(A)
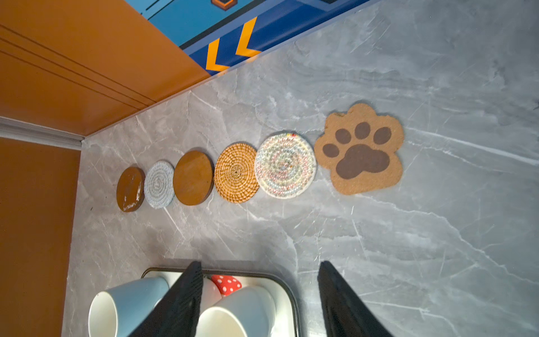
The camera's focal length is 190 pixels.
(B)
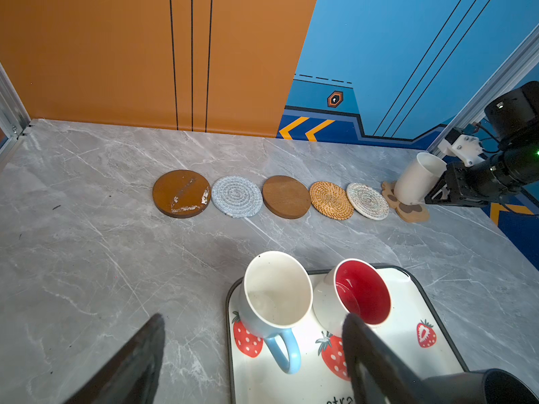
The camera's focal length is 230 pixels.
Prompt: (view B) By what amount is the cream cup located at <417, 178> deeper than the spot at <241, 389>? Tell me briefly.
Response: Close to 9.6 inches.

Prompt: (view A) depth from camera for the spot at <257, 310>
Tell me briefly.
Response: Estimated at 9.4 inches.

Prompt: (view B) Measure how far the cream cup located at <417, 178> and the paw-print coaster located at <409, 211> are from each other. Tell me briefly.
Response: Roughly 3.3 inches in a straight line.

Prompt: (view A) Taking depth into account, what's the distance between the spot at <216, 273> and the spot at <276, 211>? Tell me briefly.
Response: Looks like 5.9 inches.

